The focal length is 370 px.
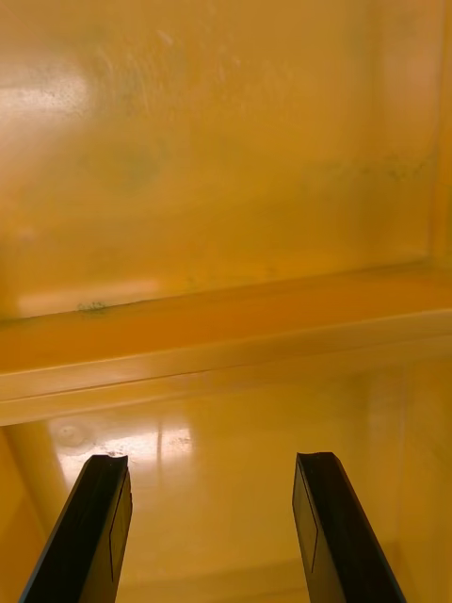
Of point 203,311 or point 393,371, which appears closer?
point 203,311

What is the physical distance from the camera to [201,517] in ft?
1.005

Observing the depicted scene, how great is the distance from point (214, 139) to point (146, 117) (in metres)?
0.040

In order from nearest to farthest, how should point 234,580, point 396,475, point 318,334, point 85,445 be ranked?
point 318,334 → point 85,445 → point 396,475 → point 234,580

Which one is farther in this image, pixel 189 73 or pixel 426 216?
pixel 426 216

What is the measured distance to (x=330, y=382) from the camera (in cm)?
27.3

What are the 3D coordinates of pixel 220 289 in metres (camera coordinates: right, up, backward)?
(0.003, 0.002, -0.243)

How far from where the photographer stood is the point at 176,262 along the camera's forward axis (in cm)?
23.5

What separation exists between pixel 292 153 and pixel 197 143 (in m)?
0.057

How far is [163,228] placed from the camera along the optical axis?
0.229 meters

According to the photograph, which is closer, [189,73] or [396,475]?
[189,73]

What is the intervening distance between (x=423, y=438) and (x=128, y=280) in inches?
9.73

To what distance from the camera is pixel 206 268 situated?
239 mm

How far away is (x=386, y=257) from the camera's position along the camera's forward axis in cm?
24.4

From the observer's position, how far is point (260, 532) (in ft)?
1.040

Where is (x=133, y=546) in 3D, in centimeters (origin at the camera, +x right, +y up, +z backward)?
(-7.1, -21.7, -31.2)

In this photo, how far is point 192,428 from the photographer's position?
0.276m

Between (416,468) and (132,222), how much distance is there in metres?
0.288

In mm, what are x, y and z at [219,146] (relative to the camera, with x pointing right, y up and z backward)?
(2, 85, -216)

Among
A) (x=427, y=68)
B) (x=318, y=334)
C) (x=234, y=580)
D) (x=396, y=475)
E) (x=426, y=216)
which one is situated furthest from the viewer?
(x=234, y=580)

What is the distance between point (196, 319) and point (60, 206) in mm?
105

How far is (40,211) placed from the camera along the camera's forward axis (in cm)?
22.0

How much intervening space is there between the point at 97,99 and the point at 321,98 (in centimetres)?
12.7
